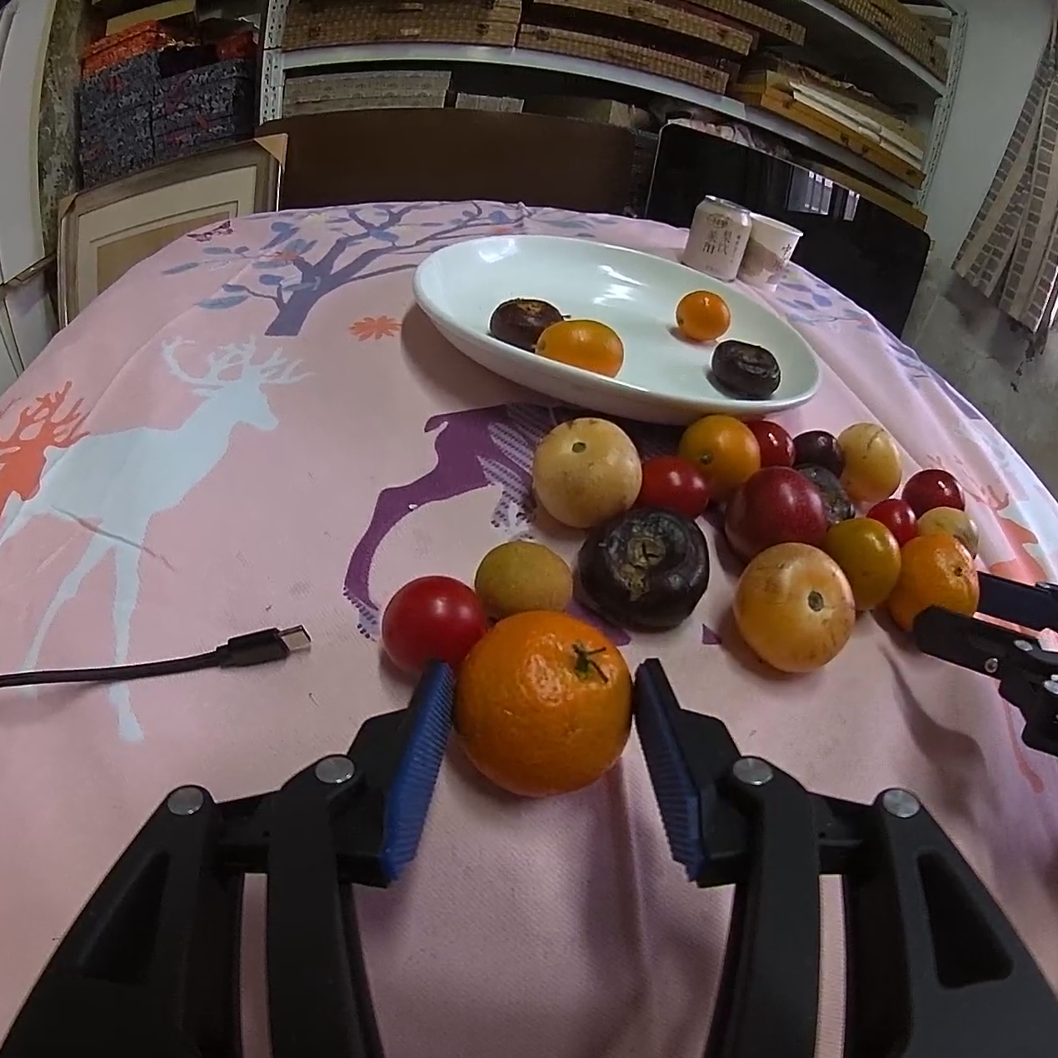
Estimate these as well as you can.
measured depth of the small orange located at (541, 690)	105 millimeters
the pink deer-print cloth located at (250, 441)/the white oval plate located at (630, 291) closer to camera	The pink deer-print cloth
the small orange located at (541, 690) span across	40 millimeters
